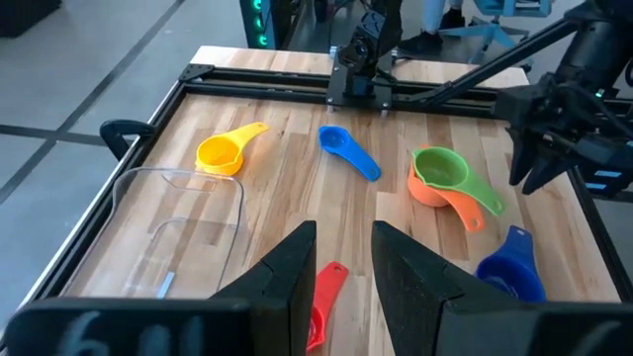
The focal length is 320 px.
Right or left? Which way must the orange measuring cup at (436, 198) be moved for it to appear horizontally centred in the photo?
Left.
Along the horizontal axis, does the gripper sit right of the light green plastic measuring cup at (442, 169)?
No.
When the orange measuring cup at (436, 198) is moved to the blue cup at (506, 270), is the motion up or down in the image?
Down.
Relative to the light green plastic measuring cup at (442, 169), is the blue cup at (506, 270) up or down in the image?
Down.
